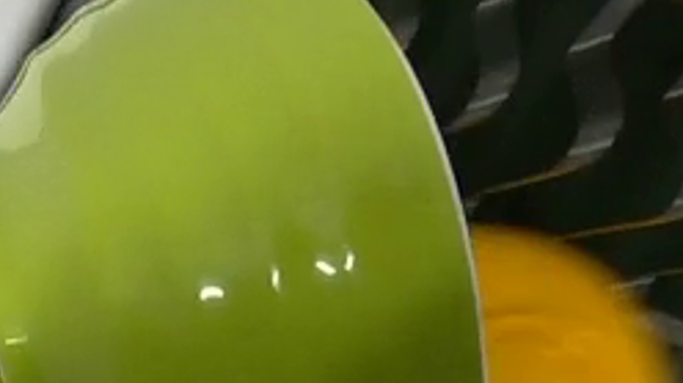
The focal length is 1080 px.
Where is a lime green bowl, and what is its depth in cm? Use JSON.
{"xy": [224, 254], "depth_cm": 10.7}
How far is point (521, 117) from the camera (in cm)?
35.4
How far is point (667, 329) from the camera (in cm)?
35.5
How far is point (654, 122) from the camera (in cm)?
36.0
